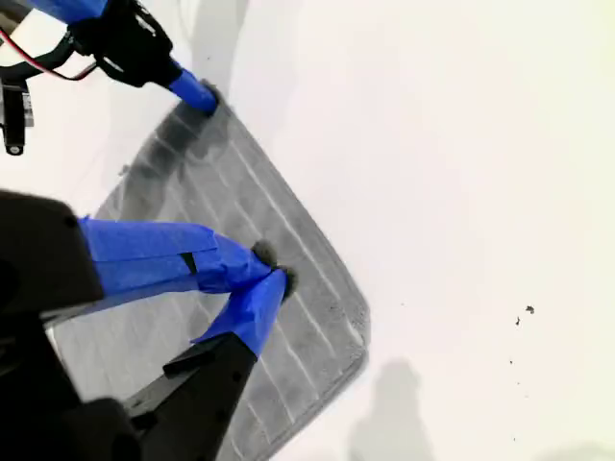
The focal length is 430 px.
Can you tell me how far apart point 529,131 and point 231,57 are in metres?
0.254

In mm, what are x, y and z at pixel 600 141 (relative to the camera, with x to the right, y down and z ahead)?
(143, -44, 215)

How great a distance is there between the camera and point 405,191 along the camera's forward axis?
10.42 inches

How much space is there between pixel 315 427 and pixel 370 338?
2.55 inches

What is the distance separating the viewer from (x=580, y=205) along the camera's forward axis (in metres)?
0.213

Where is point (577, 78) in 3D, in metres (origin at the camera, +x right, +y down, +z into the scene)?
(0.139, -0.079, 0.227)

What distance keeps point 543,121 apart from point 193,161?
0.264 m

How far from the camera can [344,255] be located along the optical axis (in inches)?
10.90

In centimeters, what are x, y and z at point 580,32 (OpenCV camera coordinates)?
(14.4, -10.5, 23.1)

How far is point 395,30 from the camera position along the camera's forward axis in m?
0.295

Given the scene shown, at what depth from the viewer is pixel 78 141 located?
48.4 centimetres

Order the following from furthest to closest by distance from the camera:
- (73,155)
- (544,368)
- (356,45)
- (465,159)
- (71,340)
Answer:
1. (73,155)
2. (71,340)
3. (356,45)
4. (465,159)
5. (544,368)

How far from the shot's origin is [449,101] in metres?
0.262

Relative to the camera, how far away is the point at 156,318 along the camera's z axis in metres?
0.351

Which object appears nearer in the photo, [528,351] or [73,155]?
[528,351]

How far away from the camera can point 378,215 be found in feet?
0.888

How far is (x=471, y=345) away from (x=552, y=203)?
0.272ft

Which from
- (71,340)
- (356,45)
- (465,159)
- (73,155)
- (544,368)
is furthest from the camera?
(73,155)

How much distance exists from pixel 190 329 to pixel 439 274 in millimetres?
191

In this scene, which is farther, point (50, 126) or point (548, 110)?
point (50, 126)

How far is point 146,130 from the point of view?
41.8cm

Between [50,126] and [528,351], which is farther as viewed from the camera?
[50,126]

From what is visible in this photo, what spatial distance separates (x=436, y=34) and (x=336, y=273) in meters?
0.165
